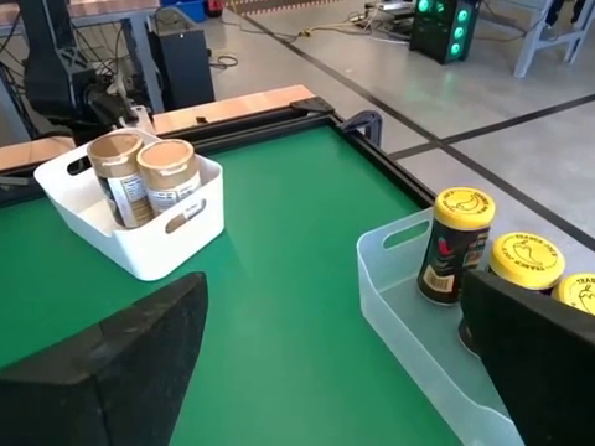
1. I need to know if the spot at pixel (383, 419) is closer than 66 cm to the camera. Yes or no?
Yes.
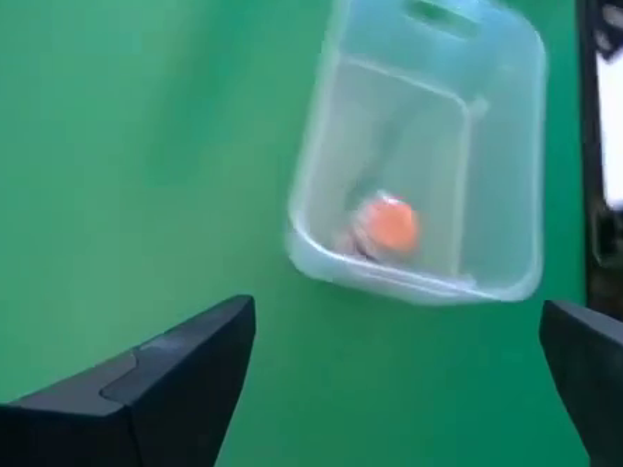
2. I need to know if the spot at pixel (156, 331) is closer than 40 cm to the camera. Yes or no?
Yes.
